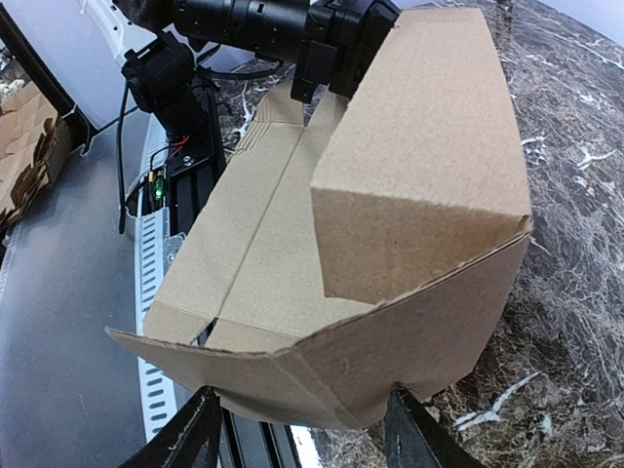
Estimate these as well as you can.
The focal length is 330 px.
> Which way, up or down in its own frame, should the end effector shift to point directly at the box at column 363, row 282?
up
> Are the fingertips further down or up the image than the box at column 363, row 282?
down
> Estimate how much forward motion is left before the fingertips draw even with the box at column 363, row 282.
around 1.0 centimeters
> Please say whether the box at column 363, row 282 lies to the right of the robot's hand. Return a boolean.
true
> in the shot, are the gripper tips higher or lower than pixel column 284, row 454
higher
